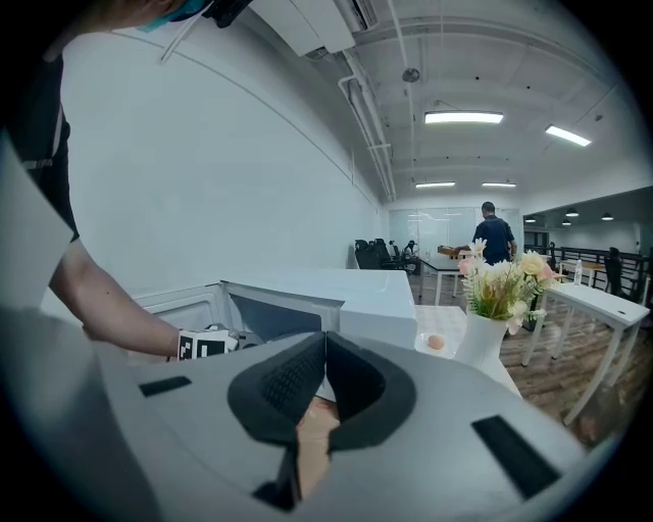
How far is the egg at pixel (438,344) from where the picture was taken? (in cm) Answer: About 38.8cm
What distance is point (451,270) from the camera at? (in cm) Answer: About 161.6cm
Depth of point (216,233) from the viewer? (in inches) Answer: About 25.5in
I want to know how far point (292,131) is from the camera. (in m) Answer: About 1.069m
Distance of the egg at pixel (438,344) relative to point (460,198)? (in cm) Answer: About 545.3cm
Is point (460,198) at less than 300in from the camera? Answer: Yes
